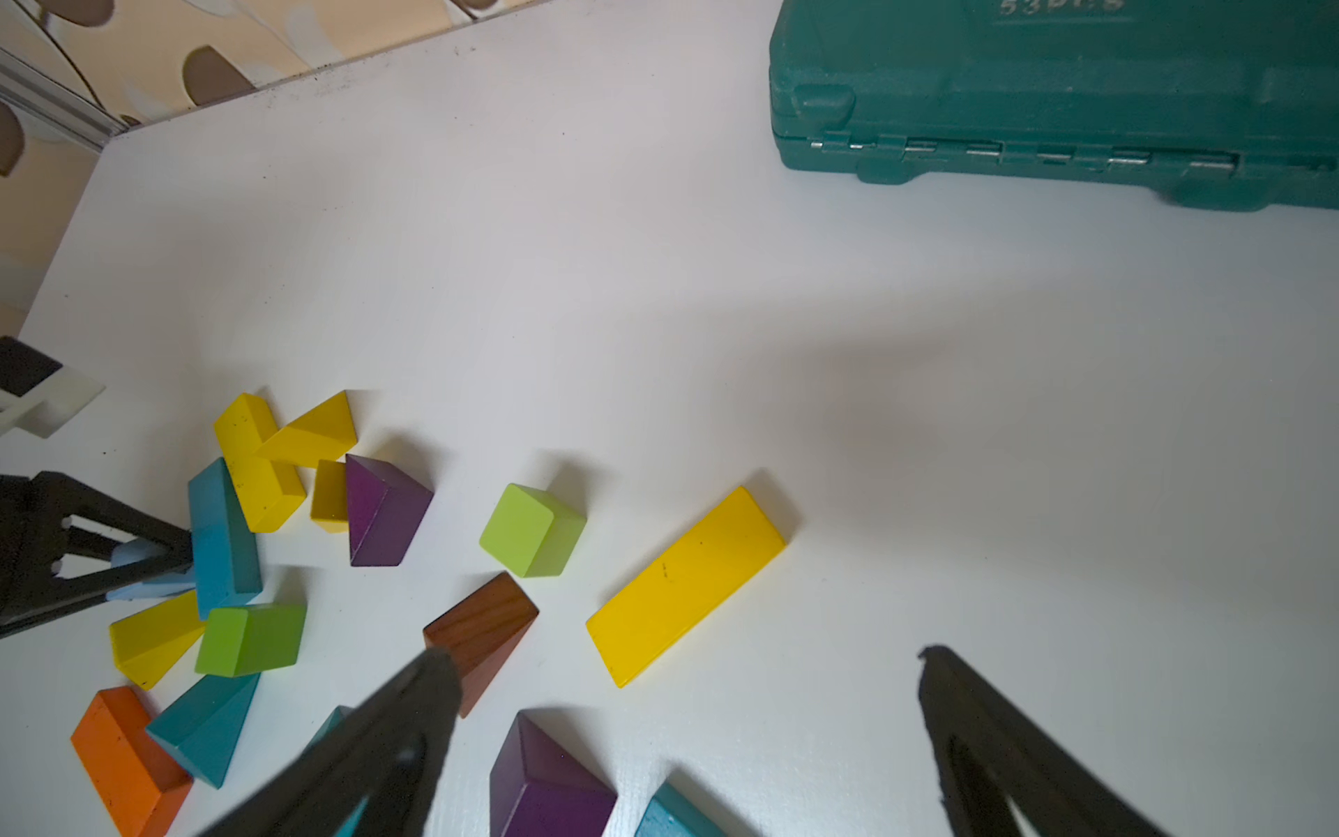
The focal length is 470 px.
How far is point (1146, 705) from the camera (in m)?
0.161
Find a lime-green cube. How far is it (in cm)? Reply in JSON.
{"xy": [531, 528], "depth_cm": 21.0}
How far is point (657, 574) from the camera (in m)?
0.203
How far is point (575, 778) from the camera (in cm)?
19.4
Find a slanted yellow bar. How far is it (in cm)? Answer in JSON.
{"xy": [685, 587], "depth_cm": 19.9}
